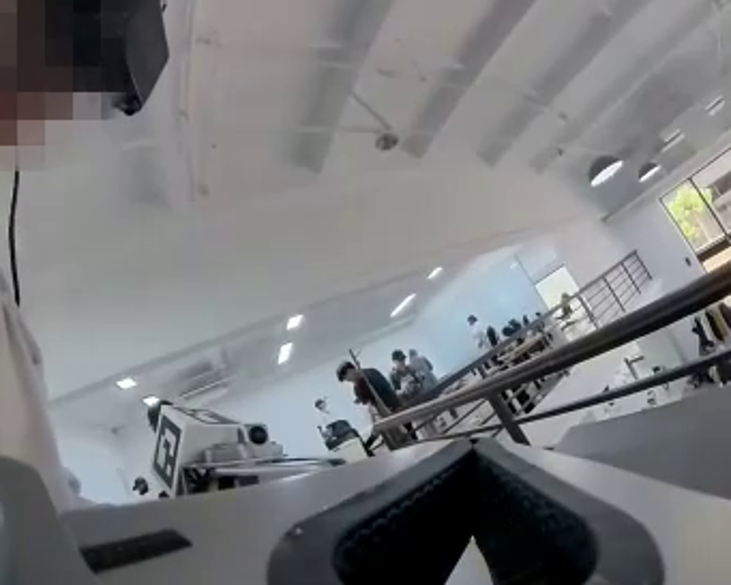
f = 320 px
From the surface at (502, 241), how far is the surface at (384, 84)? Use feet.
8.9
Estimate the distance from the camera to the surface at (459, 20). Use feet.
8.1
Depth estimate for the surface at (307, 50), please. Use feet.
7.6
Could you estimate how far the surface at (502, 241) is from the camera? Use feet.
14.6
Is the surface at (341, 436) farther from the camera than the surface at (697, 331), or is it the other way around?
surface at (697, 331)
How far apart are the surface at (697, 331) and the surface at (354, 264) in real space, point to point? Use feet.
25.4
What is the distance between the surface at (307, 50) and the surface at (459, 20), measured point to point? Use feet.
4.8
